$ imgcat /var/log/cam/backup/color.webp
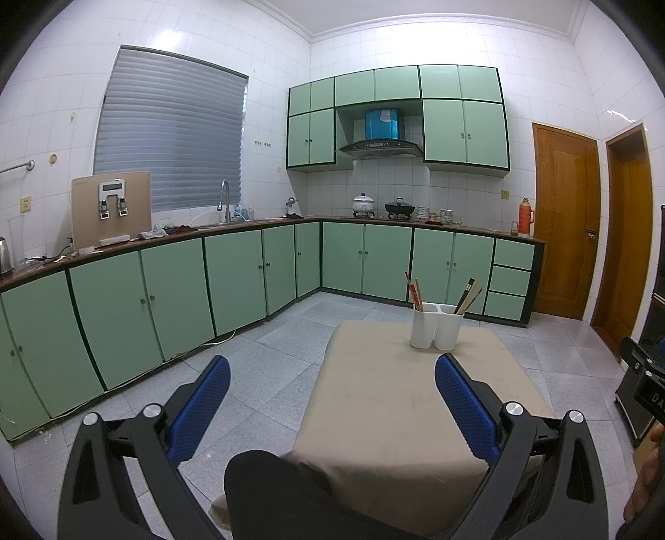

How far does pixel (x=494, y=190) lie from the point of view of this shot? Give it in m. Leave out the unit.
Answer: 2.09
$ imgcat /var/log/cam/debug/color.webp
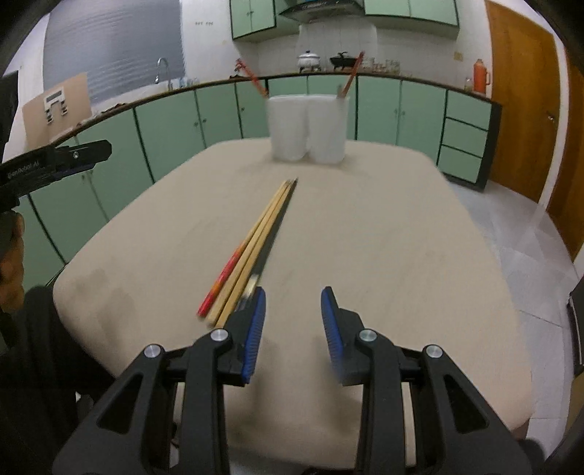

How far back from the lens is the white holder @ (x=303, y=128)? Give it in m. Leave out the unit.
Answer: 0.38
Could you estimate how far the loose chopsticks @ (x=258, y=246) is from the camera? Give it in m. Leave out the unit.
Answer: 0.22
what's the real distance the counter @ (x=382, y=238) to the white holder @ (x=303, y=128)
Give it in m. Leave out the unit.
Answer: 0.27
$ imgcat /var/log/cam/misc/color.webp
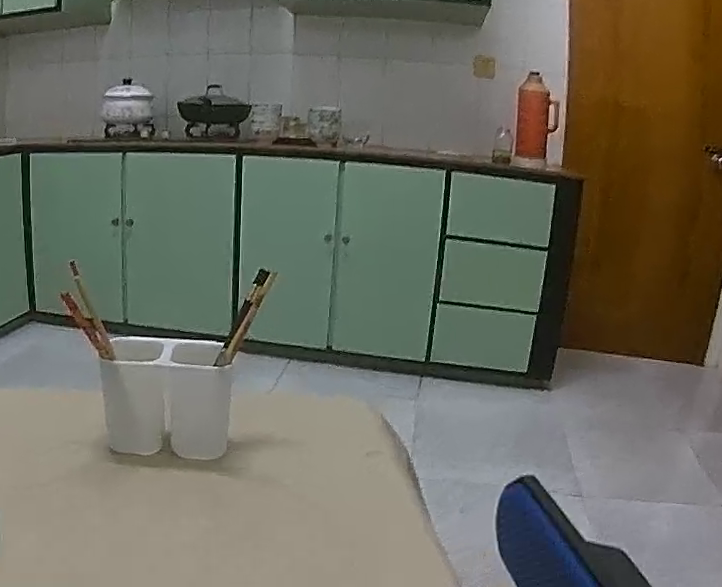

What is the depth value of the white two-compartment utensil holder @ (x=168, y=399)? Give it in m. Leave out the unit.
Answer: 0.66
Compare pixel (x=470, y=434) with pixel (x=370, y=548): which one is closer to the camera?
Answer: pixel (x=370, y=548)
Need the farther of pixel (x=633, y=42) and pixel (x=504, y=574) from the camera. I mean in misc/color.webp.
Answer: pixel (x=633, y=42)
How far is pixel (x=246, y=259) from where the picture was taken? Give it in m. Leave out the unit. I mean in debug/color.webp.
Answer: 0.20
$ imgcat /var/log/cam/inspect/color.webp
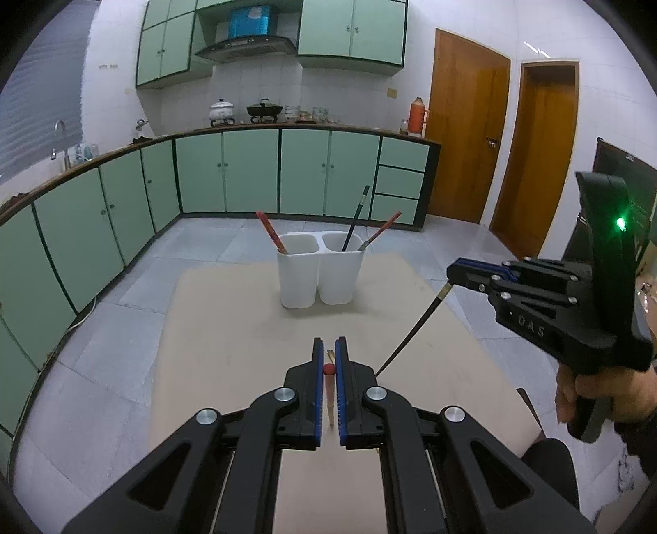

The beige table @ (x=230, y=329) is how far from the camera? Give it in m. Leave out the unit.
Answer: 0.41
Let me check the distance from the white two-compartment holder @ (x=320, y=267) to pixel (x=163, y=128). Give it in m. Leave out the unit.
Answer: 2.79
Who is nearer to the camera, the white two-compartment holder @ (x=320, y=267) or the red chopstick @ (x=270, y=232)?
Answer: red chopstick
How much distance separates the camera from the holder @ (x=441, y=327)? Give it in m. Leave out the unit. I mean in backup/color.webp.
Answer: 0.69
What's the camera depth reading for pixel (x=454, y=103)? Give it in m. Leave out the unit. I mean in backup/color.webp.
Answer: 1.66
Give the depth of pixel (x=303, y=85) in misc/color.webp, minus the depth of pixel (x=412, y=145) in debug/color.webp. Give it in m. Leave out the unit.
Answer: 1.03
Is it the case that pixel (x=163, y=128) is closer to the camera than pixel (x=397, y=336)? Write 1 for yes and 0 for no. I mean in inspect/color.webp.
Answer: 0
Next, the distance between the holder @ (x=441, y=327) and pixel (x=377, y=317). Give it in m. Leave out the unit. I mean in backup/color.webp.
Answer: 1.47
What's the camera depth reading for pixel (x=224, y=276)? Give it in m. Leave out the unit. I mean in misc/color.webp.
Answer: 2.26
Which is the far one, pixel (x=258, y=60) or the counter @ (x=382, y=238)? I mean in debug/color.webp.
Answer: pixel (x=258, y=60)
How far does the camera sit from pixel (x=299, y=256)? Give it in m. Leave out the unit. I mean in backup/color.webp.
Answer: 2.32
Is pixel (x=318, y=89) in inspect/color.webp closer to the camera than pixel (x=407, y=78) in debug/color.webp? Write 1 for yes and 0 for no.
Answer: 0
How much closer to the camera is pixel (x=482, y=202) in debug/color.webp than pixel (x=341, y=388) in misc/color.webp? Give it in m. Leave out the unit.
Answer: 0.88
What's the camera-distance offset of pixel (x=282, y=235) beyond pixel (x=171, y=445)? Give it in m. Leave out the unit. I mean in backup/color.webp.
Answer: 1.98
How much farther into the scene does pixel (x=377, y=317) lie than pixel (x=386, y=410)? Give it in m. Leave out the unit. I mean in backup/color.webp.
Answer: 1.66
